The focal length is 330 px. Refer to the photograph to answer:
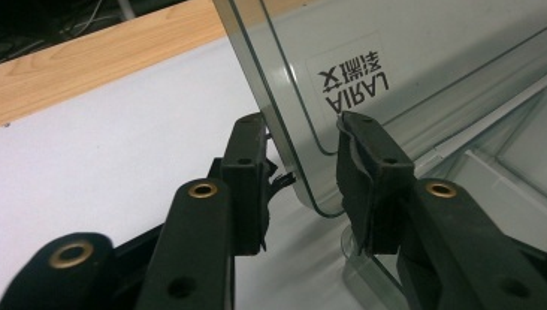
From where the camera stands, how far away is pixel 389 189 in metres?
0.08

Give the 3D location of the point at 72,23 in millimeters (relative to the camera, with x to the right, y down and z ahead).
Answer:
(-912, -598, 1486)

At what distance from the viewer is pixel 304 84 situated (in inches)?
3.98

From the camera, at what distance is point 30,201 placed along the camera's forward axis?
5.80 inches

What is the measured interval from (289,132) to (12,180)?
13.9 centimetres

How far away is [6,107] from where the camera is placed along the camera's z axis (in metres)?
0.21

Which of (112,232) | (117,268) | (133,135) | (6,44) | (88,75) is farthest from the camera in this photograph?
(6,44)

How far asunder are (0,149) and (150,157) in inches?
3.08

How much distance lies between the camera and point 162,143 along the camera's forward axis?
166 millimetres

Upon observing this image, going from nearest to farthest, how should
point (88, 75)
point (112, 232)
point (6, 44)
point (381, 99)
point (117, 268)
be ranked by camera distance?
point (117, 268) < point (381, 99) < point (112, 232) < point (88, 75) < point (6, 44)

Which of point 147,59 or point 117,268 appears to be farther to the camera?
point 147,59

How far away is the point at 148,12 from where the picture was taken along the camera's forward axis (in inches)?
60.09

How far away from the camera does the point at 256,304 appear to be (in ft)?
0.38

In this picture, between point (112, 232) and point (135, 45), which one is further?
point (135, 45)

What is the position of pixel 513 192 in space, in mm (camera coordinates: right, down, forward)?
(103, 16, 135)

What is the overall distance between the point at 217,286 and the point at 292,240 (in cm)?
8.3

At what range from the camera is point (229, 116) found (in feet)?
0.58

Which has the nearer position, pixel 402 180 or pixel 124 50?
pixel 402 180

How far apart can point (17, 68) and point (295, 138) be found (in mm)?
244

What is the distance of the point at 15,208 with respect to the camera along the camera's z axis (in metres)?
0.14

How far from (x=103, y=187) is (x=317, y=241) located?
0.327ft

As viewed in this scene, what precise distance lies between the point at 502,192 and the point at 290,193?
0.303ft

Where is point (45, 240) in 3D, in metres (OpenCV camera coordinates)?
(-0.094, 0.035, 0.135)
